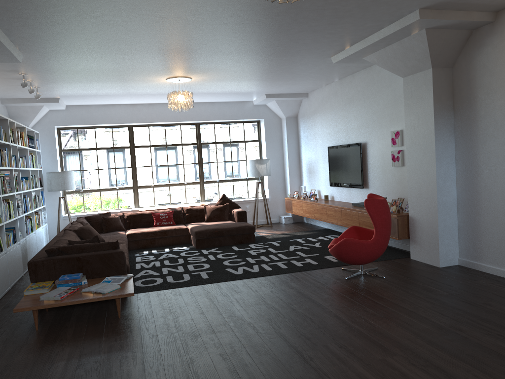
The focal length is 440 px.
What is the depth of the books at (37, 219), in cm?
853.6
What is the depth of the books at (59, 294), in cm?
449.5
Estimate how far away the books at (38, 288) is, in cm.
475.5
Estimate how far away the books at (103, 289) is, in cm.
459.8
